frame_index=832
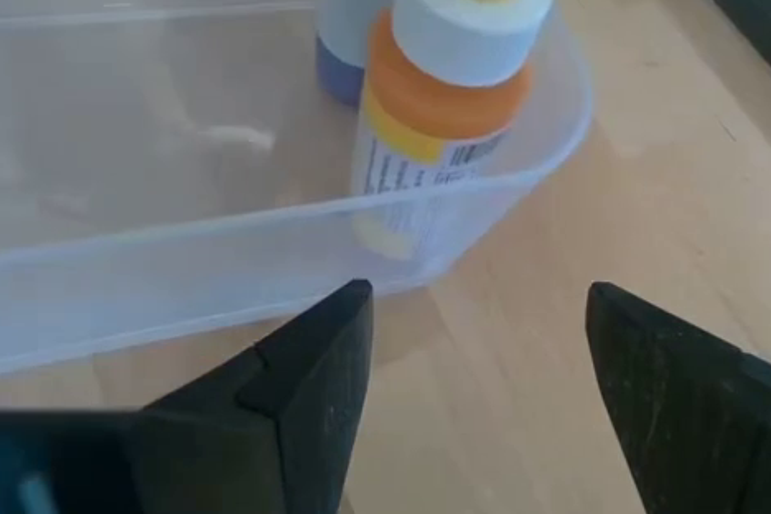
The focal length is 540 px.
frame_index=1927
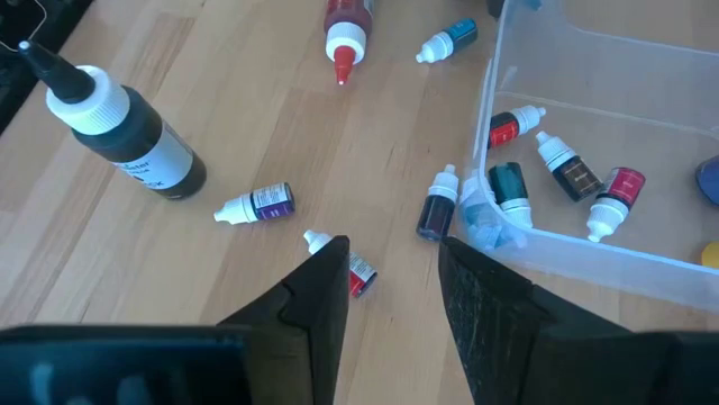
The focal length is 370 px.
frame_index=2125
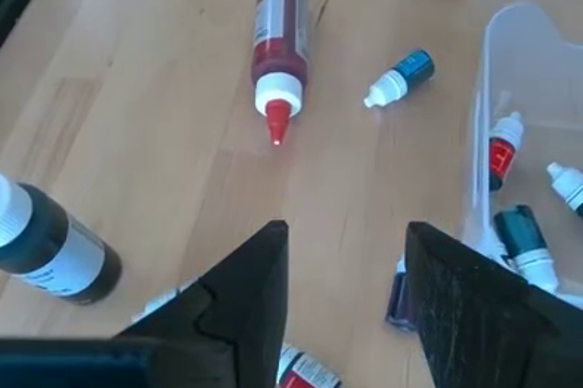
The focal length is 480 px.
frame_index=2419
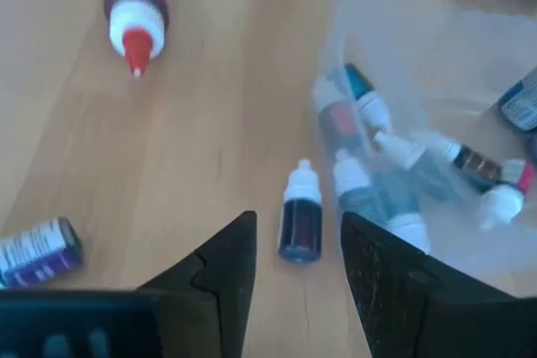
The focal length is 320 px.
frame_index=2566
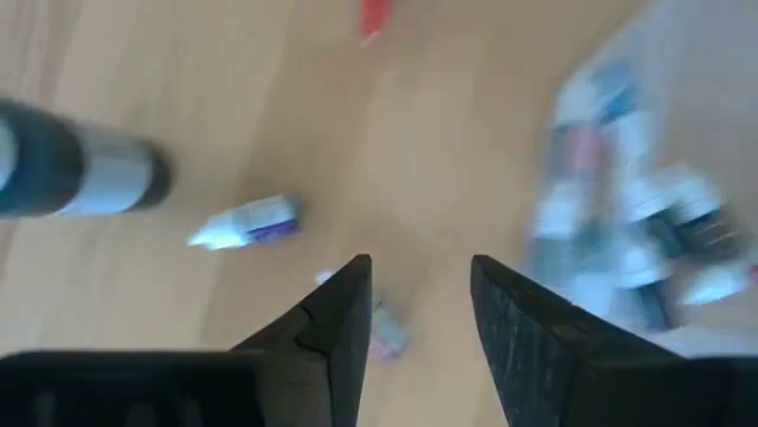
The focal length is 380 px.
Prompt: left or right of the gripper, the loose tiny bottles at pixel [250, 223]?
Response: left

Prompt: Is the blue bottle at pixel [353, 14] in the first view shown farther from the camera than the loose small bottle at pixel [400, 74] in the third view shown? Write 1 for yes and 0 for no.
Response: 0

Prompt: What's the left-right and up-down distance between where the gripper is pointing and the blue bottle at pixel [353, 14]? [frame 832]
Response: 3.5 cm left, then 5.9 cm up

